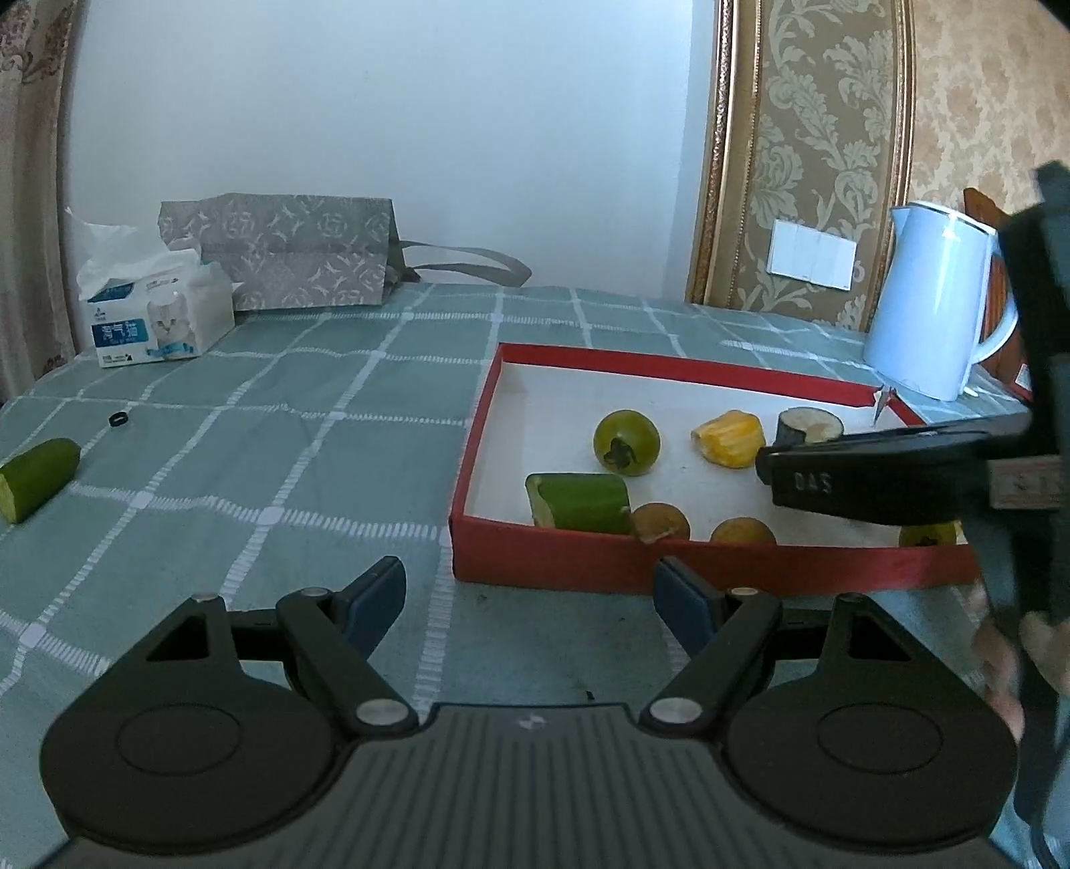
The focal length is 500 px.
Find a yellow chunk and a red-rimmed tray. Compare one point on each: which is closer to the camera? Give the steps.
Yellow chunk: at (726, 440), depth ≈ 27.0 cm
Red-rimmed tray: at (802, 569), depth ≈ 17.8 cm
Comparison: 17.8 < 27.0
Closer to the camera: red-rimmed tray
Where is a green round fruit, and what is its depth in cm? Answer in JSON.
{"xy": [626, 443], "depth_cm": 24.8}
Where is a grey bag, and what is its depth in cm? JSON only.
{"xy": [288, 251], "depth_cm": 46.5}
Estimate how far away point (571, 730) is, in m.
0.06
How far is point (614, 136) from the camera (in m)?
0.68
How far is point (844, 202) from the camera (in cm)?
64.3
